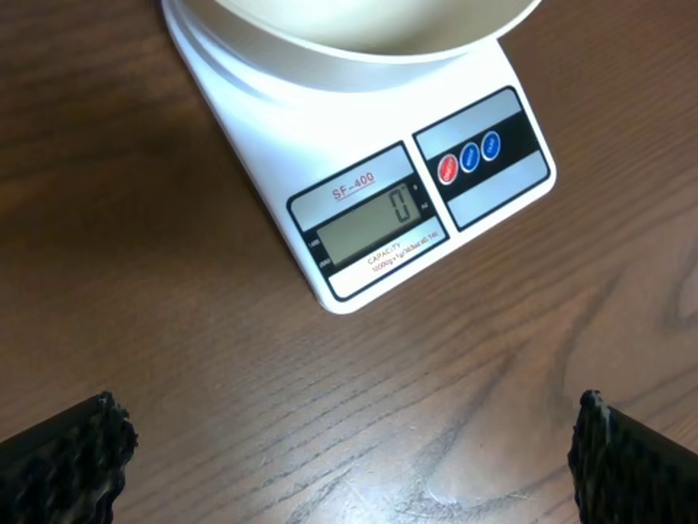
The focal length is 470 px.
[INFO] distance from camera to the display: 232 millimetres.
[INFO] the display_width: 19 millimetres.
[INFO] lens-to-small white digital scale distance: 233 millimetres.
